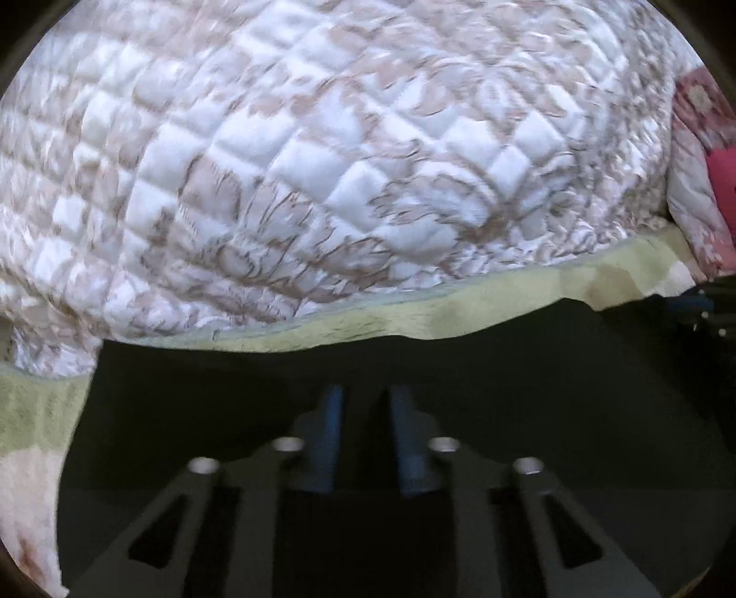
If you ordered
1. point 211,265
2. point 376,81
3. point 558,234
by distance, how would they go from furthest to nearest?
point 558,234 → point 211,265 → point 376,81

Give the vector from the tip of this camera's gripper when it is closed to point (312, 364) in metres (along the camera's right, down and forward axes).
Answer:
(-0.022, -0.013, -0.008)

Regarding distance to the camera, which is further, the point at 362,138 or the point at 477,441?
the point at 362,138

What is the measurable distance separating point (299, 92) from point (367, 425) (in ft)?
0.52

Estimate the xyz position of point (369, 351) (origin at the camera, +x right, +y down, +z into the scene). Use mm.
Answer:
(3, 16, 125)

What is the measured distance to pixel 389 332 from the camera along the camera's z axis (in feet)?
0.46

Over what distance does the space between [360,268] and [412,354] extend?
7.0cm

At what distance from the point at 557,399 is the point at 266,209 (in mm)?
167

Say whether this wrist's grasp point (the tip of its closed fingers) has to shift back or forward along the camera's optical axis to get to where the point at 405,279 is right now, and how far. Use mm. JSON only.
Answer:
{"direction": "forward", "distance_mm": 49}

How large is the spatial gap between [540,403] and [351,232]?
0.13 meters

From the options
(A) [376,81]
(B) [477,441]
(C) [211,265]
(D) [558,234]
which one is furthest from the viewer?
(D) [558,234]

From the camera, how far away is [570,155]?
0.455 ft

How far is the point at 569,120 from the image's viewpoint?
0.392 ft

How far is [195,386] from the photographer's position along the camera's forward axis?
4.31 inches

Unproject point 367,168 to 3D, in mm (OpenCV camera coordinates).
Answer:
(2, -77, 134)

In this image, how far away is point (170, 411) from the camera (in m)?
0.10

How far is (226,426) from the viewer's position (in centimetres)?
9.7

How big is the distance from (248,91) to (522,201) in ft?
0.60

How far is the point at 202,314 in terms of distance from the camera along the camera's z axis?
0.533 ft

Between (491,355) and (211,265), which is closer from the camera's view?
(491,355)

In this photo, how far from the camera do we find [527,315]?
14.0 cm

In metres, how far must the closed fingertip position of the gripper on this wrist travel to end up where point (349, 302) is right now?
0.05

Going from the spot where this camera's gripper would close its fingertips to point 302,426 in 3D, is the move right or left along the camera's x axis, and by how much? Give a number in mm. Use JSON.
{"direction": "left", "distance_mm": 19}

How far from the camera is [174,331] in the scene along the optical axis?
0.15 meters

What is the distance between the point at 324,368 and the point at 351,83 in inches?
5.72

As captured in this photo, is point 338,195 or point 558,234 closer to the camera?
point 338,195

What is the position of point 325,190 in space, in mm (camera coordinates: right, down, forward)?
(-20, -65, 135)
